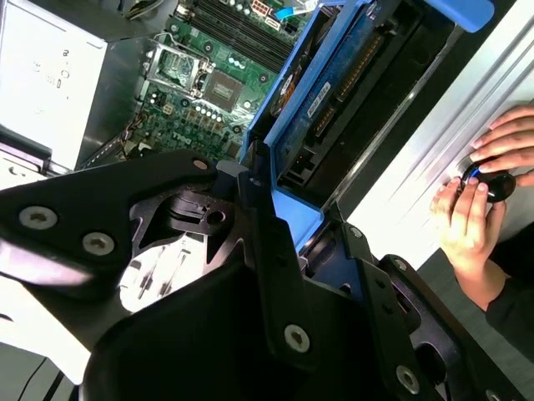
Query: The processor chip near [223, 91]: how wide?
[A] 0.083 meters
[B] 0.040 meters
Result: B
